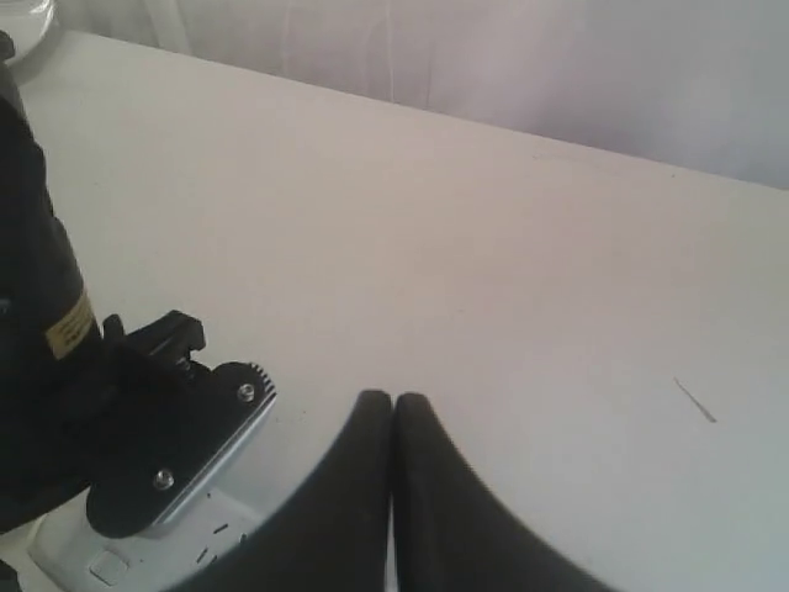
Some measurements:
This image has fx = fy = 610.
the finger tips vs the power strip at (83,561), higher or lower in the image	higher
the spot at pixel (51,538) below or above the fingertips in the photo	below
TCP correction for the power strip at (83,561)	left: 15 centimetres, down: 17 centimetres
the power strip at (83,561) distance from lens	31 centimetres
